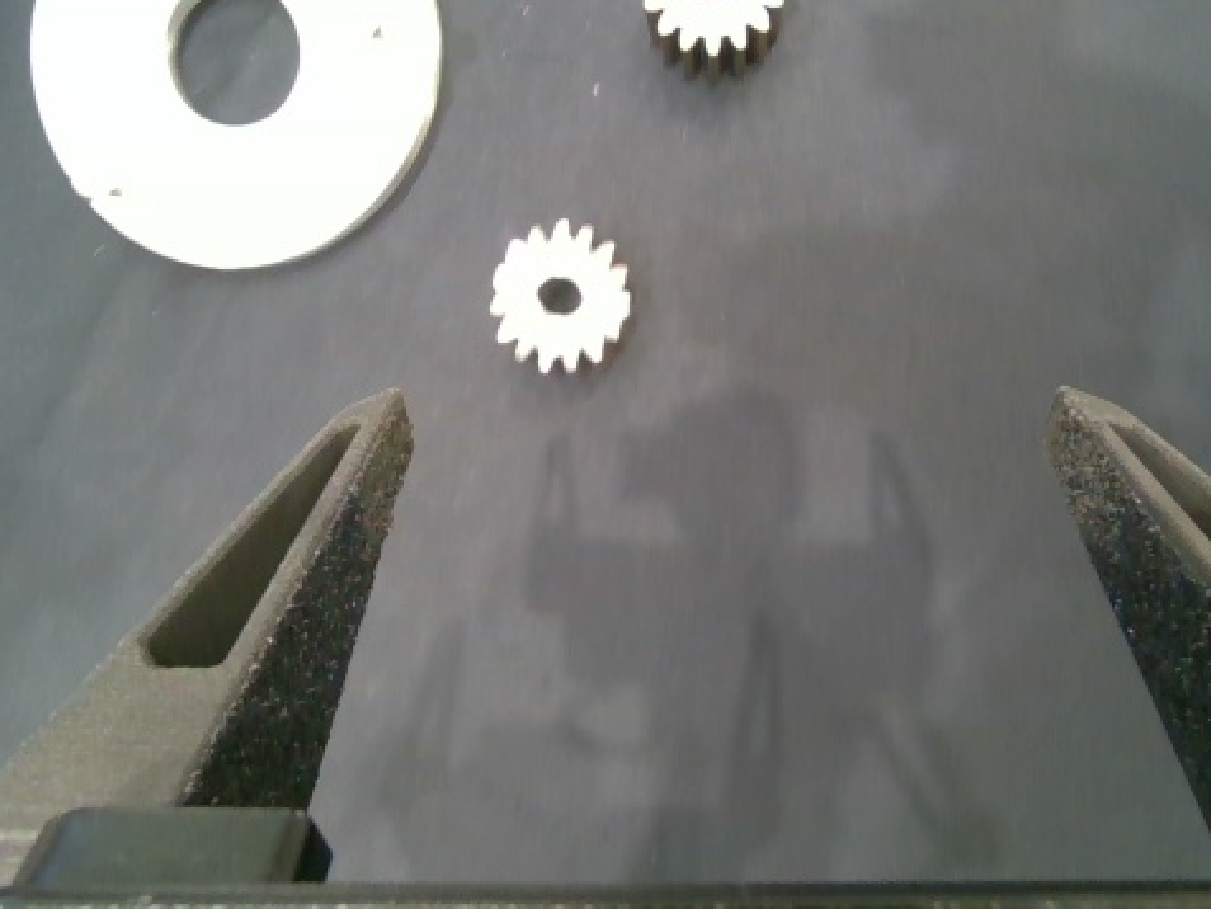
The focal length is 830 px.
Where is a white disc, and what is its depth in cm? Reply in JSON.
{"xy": [229, 196], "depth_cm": 27.5}
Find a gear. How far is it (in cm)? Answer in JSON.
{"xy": [557, 278], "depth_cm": 25.6}
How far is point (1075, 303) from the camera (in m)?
0.259
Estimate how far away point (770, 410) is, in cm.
27.0
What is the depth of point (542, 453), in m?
0.278
